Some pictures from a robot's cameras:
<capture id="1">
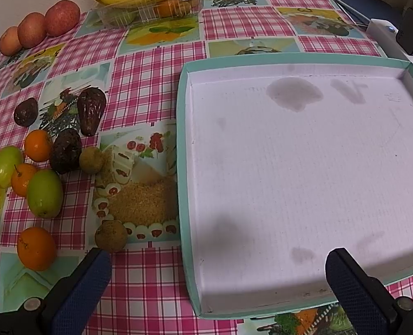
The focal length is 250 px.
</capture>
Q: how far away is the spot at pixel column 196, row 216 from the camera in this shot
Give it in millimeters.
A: 189
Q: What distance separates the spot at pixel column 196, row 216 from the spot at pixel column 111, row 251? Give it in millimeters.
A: 70
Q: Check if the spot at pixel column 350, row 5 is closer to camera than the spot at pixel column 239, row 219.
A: Nope
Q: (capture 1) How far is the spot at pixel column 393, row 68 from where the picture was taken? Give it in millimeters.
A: 233
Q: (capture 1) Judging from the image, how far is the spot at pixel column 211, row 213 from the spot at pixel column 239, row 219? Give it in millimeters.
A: 22
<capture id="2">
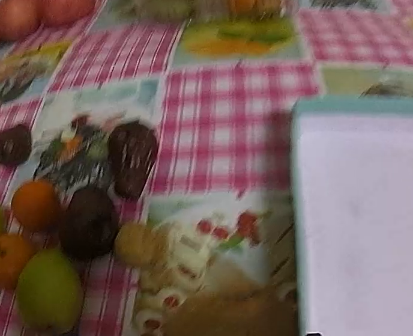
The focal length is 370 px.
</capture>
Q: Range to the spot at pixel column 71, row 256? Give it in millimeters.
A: 194
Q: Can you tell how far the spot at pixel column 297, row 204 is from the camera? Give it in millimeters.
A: 179
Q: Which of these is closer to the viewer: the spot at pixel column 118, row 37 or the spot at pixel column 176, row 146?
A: spot at pixel column 176, row 146
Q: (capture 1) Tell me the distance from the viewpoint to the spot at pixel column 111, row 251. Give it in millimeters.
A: 173
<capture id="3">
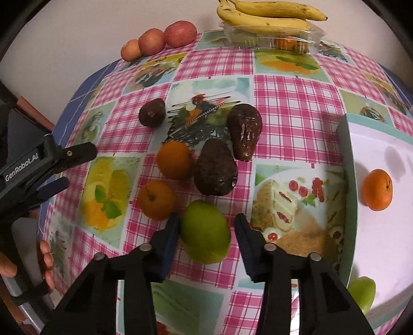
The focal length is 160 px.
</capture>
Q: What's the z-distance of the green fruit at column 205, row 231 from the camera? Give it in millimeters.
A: 100
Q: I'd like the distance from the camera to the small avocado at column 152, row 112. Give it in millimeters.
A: 166
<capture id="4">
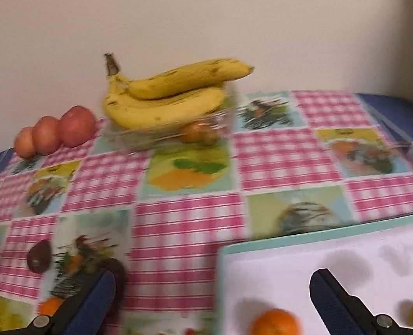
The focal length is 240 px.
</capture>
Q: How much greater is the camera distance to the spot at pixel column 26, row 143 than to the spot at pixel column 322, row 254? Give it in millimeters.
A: 206
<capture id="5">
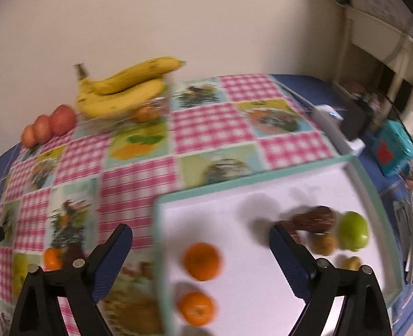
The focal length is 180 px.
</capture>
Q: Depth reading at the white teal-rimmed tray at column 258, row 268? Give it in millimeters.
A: 159
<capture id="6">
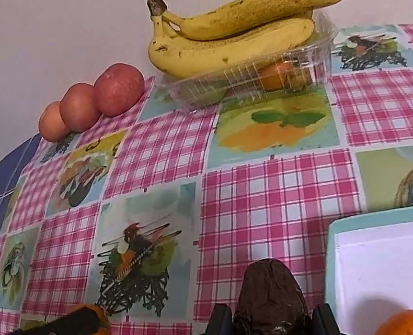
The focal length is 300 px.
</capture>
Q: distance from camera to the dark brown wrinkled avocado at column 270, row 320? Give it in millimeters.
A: 100
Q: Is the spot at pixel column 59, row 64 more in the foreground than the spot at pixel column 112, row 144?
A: Nope
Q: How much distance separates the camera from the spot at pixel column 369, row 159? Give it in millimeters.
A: 191
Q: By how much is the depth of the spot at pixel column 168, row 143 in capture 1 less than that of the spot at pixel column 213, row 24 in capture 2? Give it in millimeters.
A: 129
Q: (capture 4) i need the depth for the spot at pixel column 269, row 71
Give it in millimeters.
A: 394
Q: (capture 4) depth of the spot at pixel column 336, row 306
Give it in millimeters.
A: 71
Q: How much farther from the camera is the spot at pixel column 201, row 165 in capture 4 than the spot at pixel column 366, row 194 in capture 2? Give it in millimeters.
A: 90
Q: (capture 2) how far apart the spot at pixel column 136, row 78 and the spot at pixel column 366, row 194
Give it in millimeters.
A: 206
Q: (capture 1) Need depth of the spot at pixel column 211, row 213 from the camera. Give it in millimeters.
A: 190
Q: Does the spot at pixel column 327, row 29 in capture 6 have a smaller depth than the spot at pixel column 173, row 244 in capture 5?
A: Nope
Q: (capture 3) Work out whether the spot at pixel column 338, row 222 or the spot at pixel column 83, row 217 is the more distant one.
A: spot at pixel column 83, row 217
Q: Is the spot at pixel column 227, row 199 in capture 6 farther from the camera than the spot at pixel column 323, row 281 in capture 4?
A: Yep
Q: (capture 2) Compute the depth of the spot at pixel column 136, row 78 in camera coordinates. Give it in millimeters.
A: 308
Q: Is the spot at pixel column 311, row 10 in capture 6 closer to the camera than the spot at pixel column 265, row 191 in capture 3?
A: Nope
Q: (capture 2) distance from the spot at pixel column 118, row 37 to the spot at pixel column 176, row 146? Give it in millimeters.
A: 189
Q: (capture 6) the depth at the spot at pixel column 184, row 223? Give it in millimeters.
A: 233
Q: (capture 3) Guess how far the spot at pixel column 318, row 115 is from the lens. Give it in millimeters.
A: 135
